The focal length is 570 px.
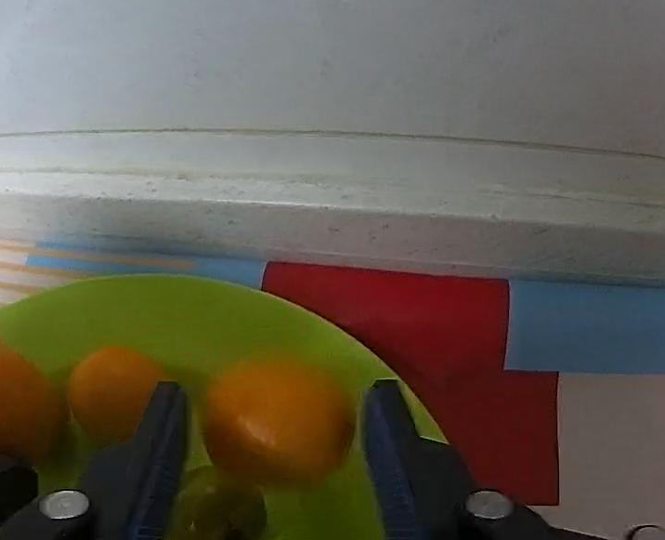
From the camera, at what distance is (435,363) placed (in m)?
0.185

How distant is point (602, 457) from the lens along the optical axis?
0.536ft

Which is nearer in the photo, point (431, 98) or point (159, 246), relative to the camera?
point (431, 98)

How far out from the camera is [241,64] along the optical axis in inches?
6.72

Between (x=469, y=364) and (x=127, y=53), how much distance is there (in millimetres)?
153

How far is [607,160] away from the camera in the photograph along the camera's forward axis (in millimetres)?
173

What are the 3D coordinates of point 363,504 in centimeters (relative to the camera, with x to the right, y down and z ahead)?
(0.9, 6.4, 14.7)

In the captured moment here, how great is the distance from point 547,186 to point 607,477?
0.097 m

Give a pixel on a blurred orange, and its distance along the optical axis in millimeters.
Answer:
[279, 433], 109 millimeters

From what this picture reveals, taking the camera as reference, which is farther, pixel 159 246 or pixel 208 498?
pixel 159 246

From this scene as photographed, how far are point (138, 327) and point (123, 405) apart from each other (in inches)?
1.53

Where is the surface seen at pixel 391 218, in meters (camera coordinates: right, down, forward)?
(0.020, -0.017, 0.188)

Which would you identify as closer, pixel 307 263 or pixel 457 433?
pixel 457 433

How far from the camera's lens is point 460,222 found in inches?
7.25

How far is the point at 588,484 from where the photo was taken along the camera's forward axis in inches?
6.24

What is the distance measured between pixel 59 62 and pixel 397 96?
0.119m

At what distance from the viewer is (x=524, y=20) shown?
0.145 meters

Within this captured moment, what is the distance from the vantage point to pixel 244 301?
0.625 feet
